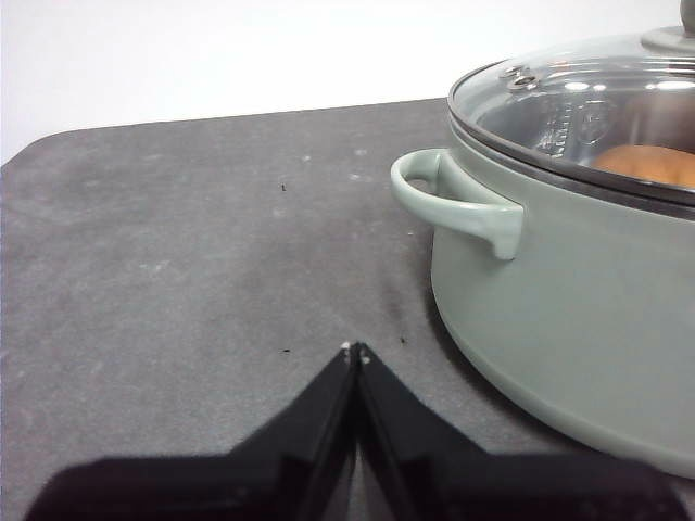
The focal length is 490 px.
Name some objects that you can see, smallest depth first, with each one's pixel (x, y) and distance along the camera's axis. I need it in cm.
1. green pot: [567, 283], 18.9 cm
2. orange round food item: [664, 165], 27.3 cm

